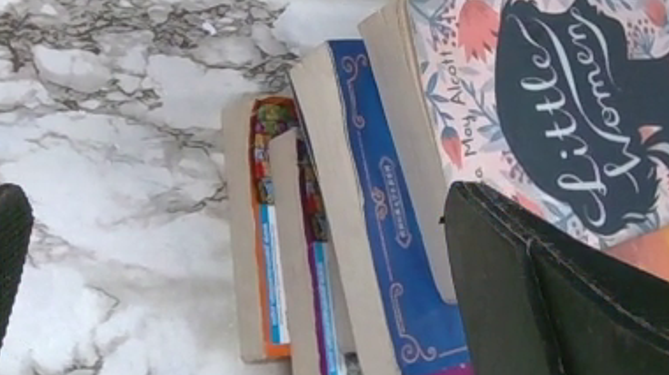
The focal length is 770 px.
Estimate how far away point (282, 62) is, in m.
0.446
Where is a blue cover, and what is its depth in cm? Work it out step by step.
Location: (423, 319)
Endpoints: (350, 41), (437, 372)
Size in pixels = sqrt((437 - 350)^2 + (372 - 41)^2) = 342 px
Physical size: about 14.4 cm
Depth = focal length * physical size / size in pixels = 770 * 14.4 / 342 = 32.4 cm
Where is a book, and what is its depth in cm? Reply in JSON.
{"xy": [543, 94], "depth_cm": 35.0}
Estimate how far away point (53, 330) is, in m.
0.339
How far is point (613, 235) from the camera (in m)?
0.352
